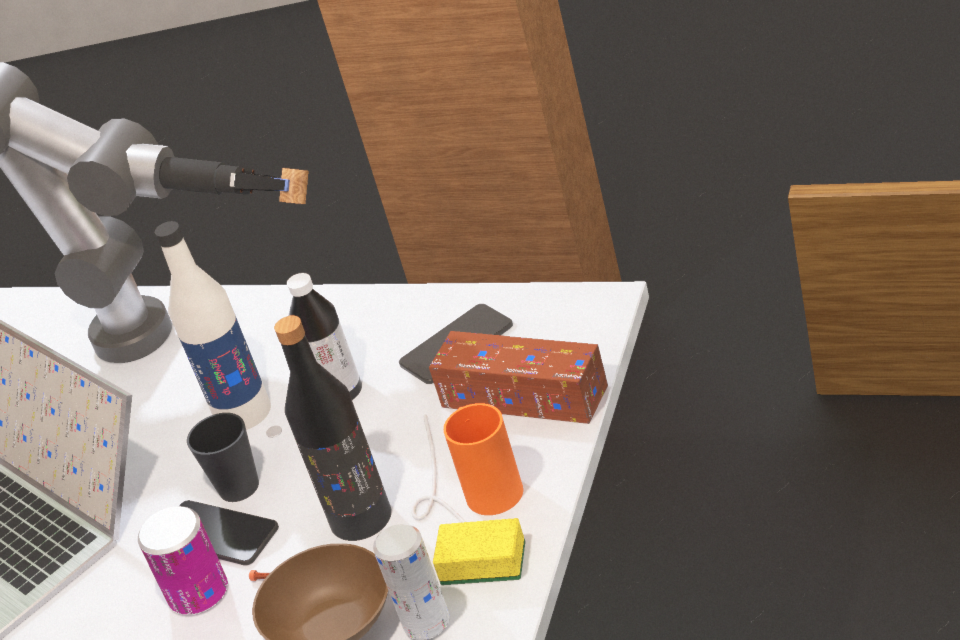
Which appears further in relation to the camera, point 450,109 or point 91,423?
point 450,109

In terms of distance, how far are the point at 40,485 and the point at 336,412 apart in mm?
509

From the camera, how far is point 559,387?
2.122 m

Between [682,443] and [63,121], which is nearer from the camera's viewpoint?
[63,121]

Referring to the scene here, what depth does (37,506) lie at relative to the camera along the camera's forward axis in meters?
2.242

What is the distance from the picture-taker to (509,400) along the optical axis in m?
2.172

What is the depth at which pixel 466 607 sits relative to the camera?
1.958m

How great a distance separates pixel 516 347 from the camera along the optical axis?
2180 millimetres

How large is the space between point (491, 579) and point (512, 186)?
1528 millimetres

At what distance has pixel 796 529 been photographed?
3.153 metres

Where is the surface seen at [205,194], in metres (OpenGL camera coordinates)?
(-0.694, 0.317, -4.489)

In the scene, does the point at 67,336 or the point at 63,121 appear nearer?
the point at 63,121

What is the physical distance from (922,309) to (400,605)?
1.607 m

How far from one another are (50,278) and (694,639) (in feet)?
6.731

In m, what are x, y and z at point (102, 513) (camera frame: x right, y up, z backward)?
(-0.462, -0.237, -2.171)

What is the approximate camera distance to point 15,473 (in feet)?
7.559

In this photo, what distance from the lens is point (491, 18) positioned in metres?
3.165
